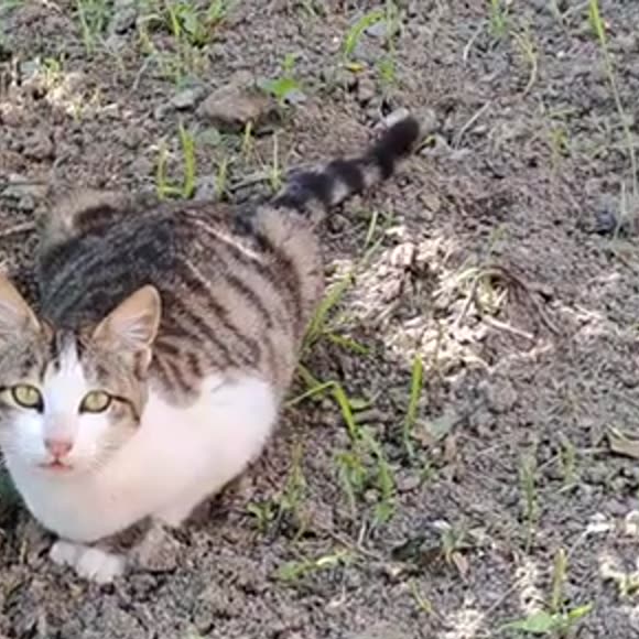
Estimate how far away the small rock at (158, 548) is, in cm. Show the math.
Opposite edges: (128, 553), (180, 553)
True span ≈ 7.6 cm
Span in the image = 180 - 128 = 52 px
Focal length ≈ 1770 px
Distance from the camera = focal length * true span / span in the image = 1770 * 7.6 / 52 = 258.7 cm
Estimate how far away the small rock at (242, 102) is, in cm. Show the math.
Opposite edges: (196, 106), (279, 106)
True span ≈ 15.6 cm
Span in the image = 279 - 196 = 83 px
Distance from the camera = focal length * true span / span in the image = 1770 * 15.6 / 83 = 332.7 cm
